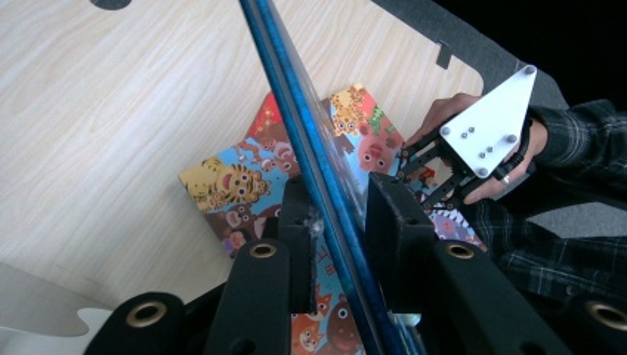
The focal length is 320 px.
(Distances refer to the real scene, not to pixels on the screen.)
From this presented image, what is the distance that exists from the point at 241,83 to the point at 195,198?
17.1cm

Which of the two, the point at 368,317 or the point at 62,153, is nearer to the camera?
the point at 368,317

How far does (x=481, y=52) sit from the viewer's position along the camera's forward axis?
1536 millimetres

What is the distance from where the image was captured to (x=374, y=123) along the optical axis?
1.342ft

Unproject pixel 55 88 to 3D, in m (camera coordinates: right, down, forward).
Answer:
(-0.275, -0.095, 0.340)

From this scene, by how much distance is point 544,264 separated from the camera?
422mm

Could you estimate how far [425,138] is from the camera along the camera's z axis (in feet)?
1.04

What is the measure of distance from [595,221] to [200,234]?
1.77 m

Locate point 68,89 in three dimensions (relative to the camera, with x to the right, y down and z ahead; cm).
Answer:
(-26.4, -9.5, 34.4)

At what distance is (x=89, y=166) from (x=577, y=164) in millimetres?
546

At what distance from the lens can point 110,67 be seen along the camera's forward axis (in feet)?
1.20

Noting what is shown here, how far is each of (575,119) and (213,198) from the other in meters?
0.40

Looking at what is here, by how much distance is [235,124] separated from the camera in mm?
389

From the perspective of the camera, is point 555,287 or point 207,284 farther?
point 555,287

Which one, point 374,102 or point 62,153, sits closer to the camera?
point 62,153

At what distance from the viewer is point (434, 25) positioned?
58.83 inches

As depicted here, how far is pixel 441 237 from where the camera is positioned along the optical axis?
14.88 inches
